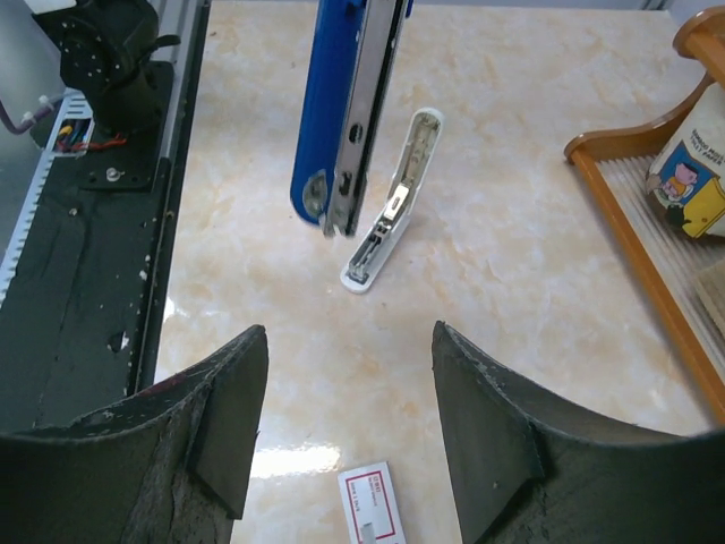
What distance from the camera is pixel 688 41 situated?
0.382 metres

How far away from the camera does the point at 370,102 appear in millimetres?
171

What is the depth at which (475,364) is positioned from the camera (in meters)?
0.108

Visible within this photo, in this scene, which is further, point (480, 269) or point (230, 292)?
point (480, 269)

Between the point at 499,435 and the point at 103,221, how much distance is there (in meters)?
0.450

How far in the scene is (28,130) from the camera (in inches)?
18.83

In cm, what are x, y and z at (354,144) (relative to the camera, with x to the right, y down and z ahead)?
(-0.3, -5.3, 18.1)

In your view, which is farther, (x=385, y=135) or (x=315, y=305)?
(x=385, y=135)

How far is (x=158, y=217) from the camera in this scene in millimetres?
441

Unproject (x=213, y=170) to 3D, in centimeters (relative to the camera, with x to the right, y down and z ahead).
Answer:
(-15.9, -11.3, 47.4)

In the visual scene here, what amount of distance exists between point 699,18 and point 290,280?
42.0cm

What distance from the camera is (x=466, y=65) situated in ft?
1.939

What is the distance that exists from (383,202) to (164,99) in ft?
0.932

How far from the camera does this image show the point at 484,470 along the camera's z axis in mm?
91

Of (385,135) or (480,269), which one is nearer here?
(480,269)

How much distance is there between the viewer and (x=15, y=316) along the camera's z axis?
37.3 centimetres

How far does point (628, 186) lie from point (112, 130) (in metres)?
0.563
